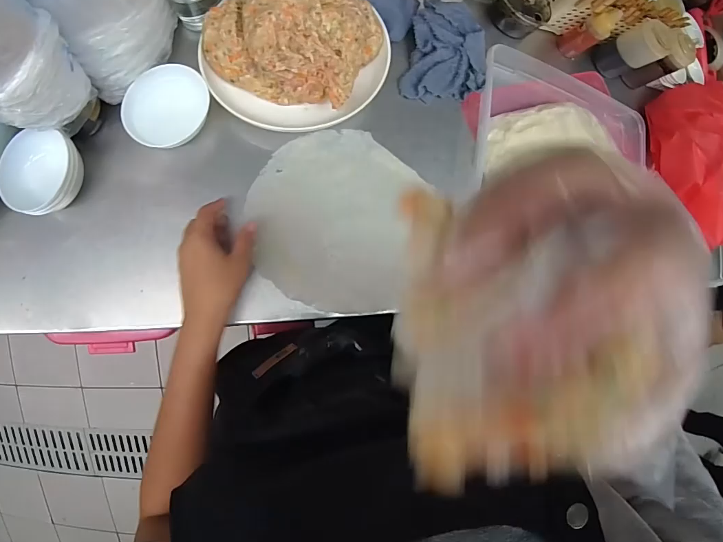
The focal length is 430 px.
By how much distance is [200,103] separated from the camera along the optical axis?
430mm

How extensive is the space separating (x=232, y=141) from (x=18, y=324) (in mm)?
391

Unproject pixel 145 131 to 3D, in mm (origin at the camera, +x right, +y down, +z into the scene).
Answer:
(-244, -165, 424)

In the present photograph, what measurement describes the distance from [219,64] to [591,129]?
0.498 m

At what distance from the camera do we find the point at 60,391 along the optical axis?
3.788 feet

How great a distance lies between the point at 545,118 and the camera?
1.682 ft

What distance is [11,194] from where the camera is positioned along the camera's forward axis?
0.369m

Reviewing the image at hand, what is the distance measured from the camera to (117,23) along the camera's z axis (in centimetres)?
33.1

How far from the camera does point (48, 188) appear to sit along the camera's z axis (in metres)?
0.379

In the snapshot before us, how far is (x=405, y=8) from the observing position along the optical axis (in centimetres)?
50.3

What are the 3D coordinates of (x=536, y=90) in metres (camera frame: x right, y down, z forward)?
(0.270, -0.269, 0.559)

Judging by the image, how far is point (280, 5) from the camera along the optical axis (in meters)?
0.386

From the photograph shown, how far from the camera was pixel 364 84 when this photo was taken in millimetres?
504

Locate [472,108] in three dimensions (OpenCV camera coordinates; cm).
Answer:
(15.6, -22.1, 53.6)
